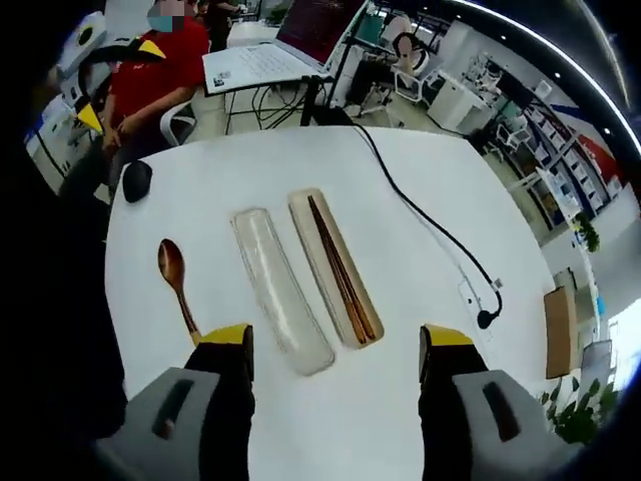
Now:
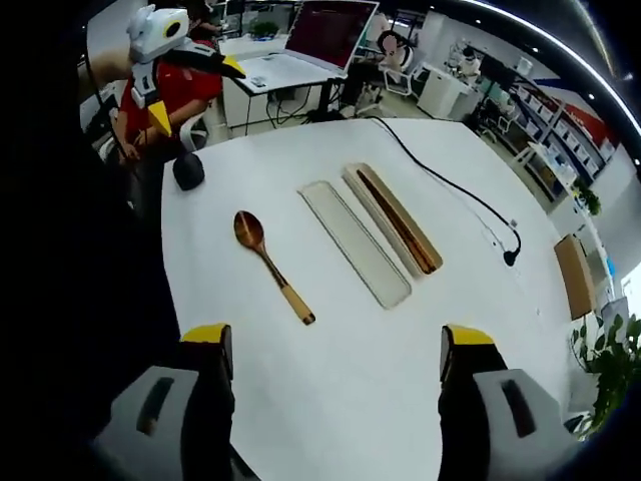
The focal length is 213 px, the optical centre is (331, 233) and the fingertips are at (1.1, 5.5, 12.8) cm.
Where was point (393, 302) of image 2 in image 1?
[309, 370]
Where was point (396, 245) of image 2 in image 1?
[331, 303]
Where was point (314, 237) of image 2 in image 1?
[234, 282]
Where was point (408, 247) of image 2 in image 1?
[346, 307]
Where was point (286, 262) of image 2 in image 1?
[200, 306]
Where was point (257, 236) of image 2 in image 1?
[177, 272]
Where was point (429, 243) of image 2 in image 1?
[372, 306]
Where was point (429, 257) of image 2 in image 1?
[369, 323]
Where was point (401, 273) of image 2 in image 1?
[326, 338]
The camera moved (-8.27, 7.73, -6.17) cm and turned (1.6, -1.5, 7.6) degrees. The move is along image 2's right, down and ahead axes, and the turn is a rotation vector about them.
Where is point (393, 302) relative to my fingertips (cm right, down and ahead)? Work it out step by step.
Same point in image 1: (309, 370)
Lens distortion: too large to triangulate
Depth: about 27.1 cm
Right of the camera: about 8.3 cm
Down from the camera: about 9.3 cm
From the fingertips = (right, down, depth) - fingertips = (8.3, 9.3, 27.1) - (1.1, 5.5, 12.8) = (7.2, 3.8, 14.3) cm
Is that point where the fingertips would close? no
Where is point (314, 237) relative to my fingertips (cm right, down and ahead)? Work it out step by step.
Same point in image 1: (234, 282)
Lens distortion: too large to triangulate
Depth: about 30.9 cm
Right of the camera = (x - centre x) * depth / focal length = (314 - 331) * 30.9 / 213 = -2.5 cm
Down from the camera = (y - centre y) * depth / focal length = (237 - 233) * 30.9 / 213 = 0.6 cm
From the fingertips = (right, down, depth) - fingertips = (-2.5, 0.6, 30.9) - (1.1, 5.5, 12.8) = (-3.6, -4.9, 18.1) cm
Is that point where the fingertips would close? no
